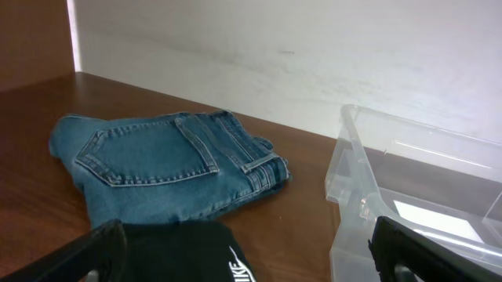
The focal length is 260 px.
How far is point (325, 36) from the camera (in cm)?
53.0
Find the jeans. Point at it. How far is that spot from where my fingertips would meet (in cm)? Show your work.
Where the fingertips would meet: at (249, 231), depth ≈ 9.5 cm
Jeans: at (168, 168), depth ≈ 31.2 cm
Forward = object depth − fingertip depth = 31.2 − 9.5 = 21.7 cm
Right of the fingertips ≈ -10.2 cm
Down from the fingertips ≈ -0.1 cm
Total distance = √(forward² + right² + down²) = √(21.7² + (-10.2)² + (-0.1)²) = 24.0 cm
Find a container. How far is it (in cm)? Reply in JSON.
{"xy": [413, 172], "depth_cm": 44.7}
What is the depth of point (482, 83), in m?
0.513
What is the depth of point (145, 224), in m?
0.260
